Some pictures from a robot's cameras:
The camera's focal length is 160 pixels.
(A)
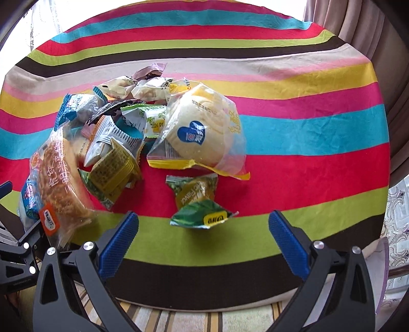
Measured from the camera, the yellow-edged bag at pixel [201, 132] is 4.5 inches away.
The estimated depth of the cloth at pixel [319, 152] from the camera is 7.2 inches.
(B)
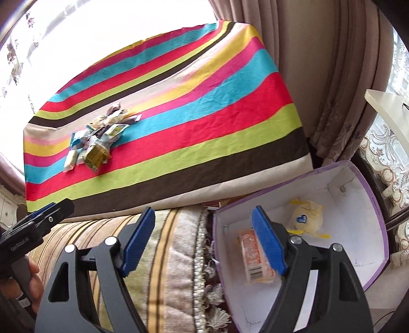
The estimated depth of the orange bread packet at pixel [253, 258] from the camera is 9.1 inches.
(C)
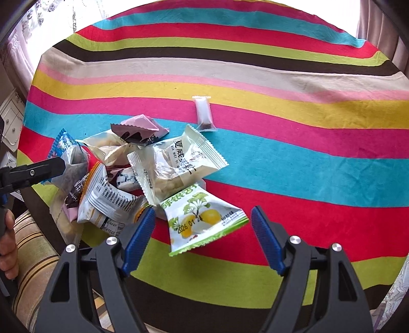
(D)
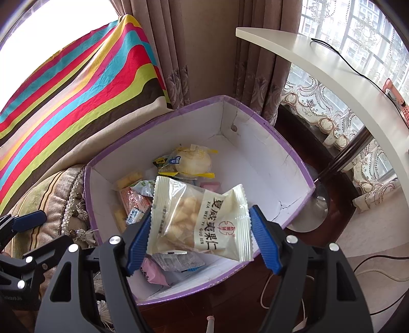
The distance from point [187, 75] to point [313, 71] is 25.1 inches.
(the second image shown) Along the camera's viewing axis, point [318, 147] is 30.6 inches out.
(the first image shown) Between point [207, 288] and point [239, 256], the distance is 1.6 inches.
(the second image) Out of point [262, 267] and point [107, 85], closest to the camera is point [262, 267].
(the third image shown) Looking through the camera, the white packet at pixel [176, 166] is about 5.4 inches away.
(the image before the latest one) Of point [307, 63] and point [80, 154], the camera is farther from point [307, 63].
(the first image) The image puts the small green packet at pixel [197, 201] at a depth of 4.5 inches.
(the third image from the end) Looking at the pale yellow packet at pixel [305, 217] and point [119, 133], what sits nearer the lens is the pale yellow packet at pixel [305, 217].
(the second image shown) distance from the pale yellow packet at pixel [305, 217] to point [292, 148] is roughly 5.1 inches
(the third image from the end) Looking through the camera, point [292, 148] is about 9.0 inches away.
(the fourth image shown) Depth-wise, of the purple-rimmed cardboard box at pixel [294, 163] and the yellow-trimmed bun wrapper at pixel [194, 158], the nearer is the purple-rimmed cardboard box.
